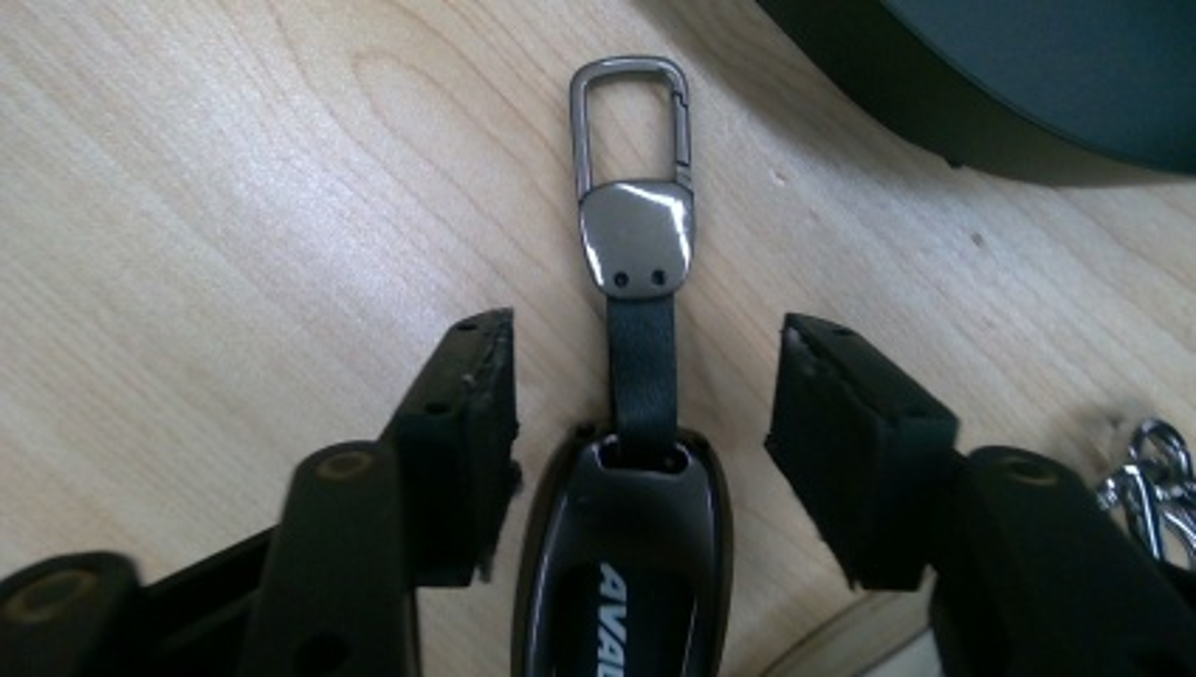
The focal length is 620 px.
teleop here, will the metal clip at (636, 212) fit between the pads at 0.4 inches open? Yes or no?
No
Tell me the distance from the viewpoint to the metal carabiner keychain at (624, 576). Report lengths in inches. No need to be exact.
4 inches
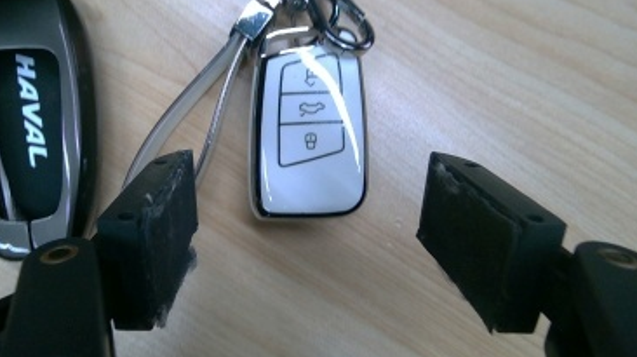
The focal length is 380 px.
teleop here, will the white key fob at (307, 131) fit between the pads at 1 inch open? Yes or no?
No
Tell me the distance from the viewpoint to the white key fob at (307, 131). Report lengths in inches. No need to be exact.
5 inches
